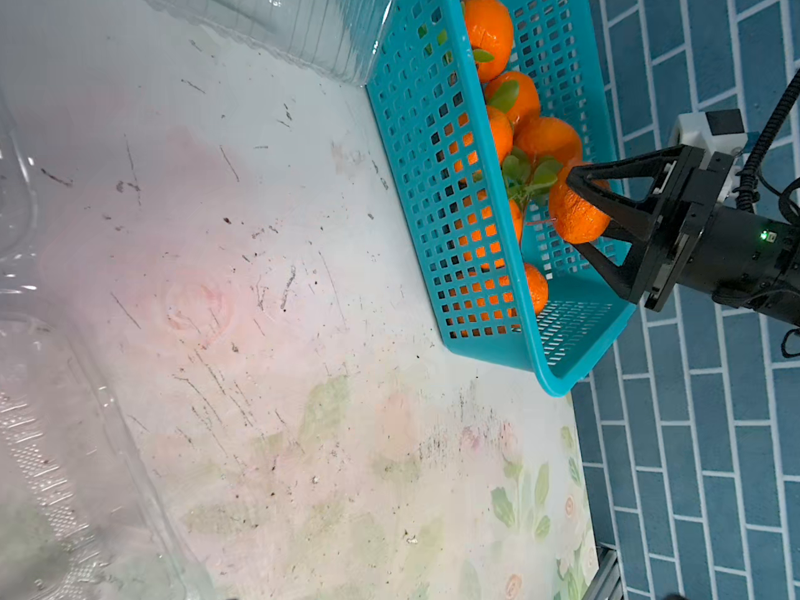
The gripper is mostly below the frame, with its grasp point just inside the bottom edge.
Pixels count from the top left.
- Operator question: how far should I jog the arm left/right and up/down to center on the orange seen at (578, 221)? I need it in inches.
= 4.1 right / 1.2 up
- Operator question: how far should I jog the arm left/right and up/down to center on the basket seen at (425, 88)? I need it in inches.
= 0.7 left / 4.5 up
- how much do we shift the wrist sideways to center the fingers on the container seen at (35, 584)
I need it in inches.
= 6.5 left
